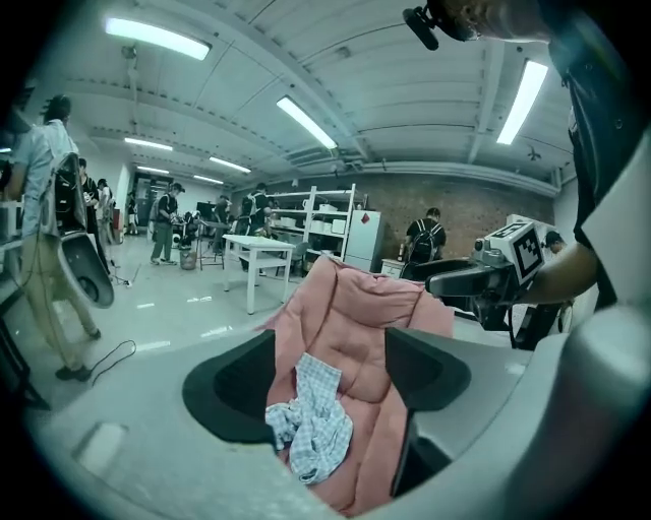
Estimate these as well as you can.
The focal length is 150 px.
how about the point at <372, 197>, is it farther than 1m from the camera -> Yes.
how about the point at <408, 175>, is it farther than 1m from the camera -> Yes.
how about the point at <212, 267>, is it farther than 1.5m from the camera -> Yes.
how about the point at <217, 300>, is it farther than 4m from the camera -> No.
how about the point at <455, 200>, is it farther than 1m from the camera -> Yes.
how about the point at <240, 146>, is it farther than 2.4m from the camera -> Yes.
